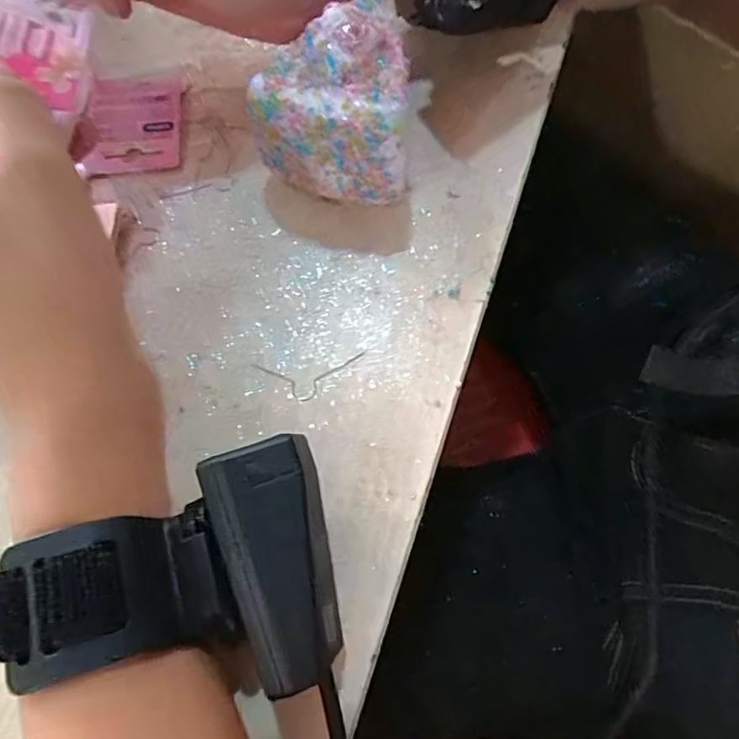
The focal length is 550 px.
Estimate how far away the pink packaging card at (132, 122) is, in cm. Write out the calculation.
Edges: (84, 128), (181, 128)
Real size ~ 4.9 cm
Size in pixels = 181 - 84 = 97 px
Depth = focal length * real size / size in pixels = 550 * 4.9 / 97 = 27.8 cm
